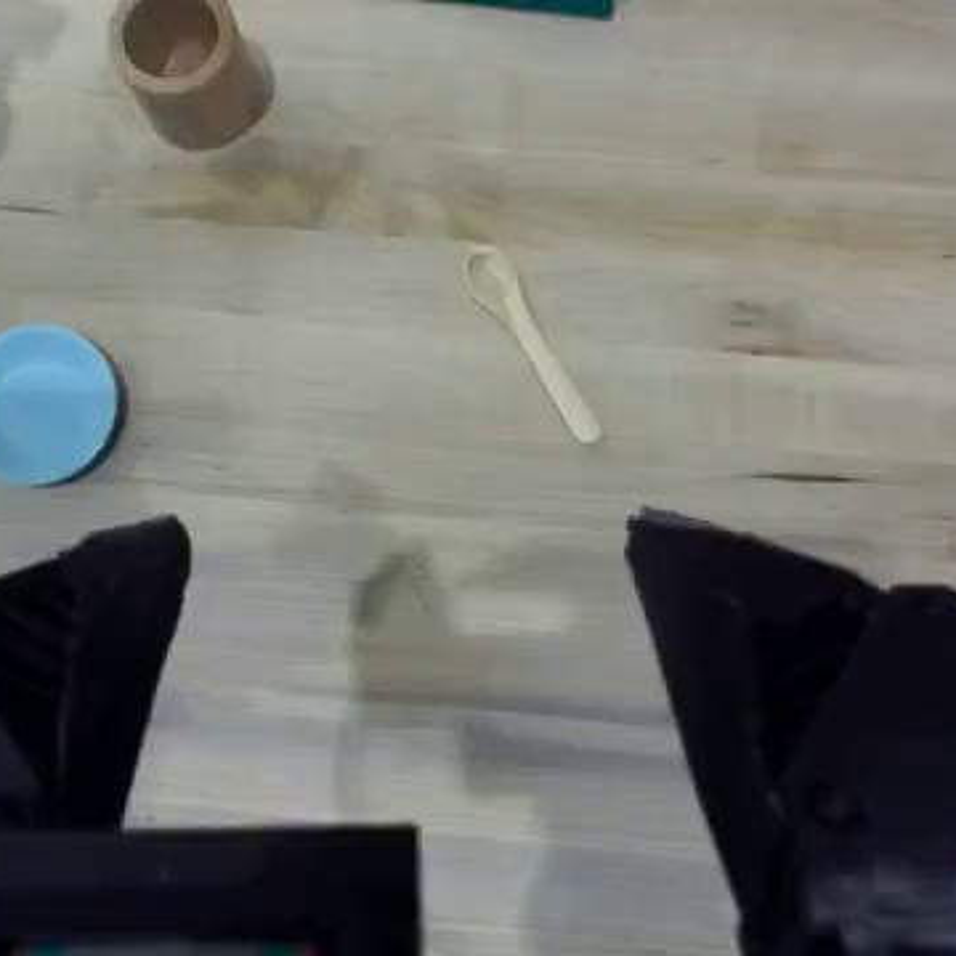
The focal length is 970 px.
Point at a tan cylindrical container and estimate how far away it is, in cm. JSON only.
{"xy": [192, 70], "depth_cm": 47.3}
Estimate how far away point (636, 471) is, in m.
0.464
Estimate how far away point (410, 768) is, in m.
0.449
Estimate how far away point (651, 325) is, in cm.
47.3
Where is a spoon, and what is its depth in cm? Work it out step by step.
Pixel: (492, 280)
Edges: (474, 247), (580, 441)
Size in pixels = sqrt((580 - 474)^2 + (441 - 247)^2) = 221 px
True size: about 10.9 cm
Distance from the camera = focal length * true size / size in pixels = 970 * 10.9 / 221 = 47.8 cm
